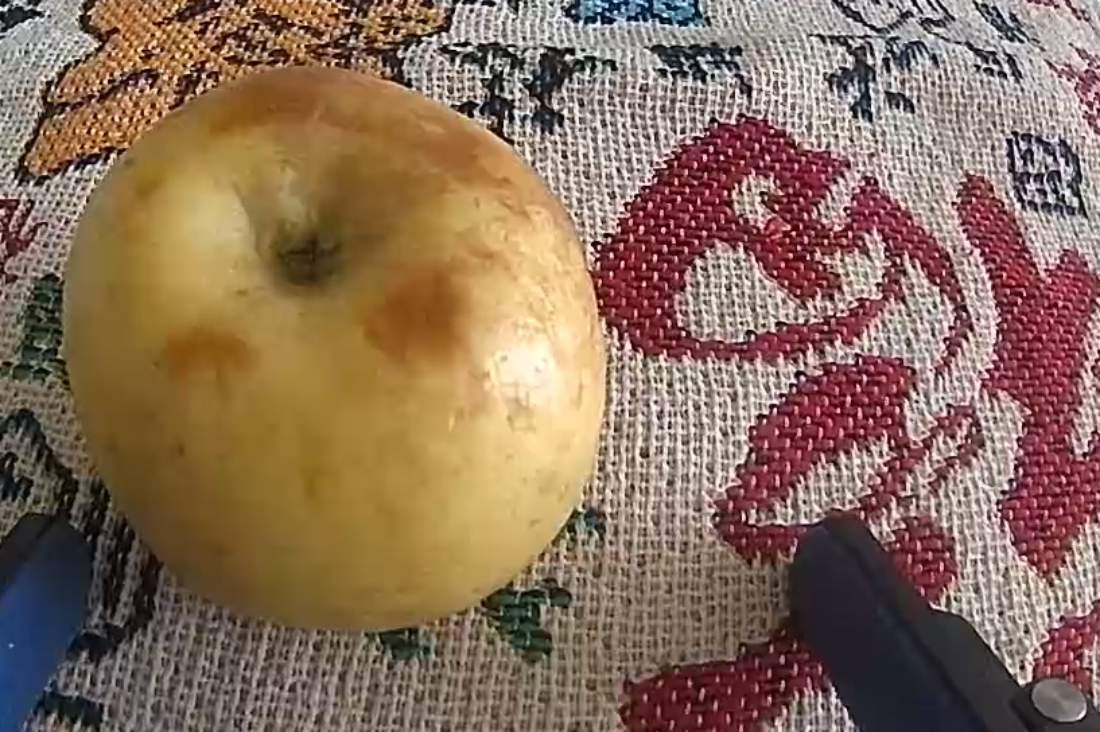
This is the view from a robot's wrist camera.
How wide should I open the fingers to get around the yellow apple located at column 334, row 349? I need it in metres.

About 0.06 m across.

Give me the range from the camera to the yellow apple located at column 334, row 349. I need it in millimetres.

Somewhere near 75 mm.

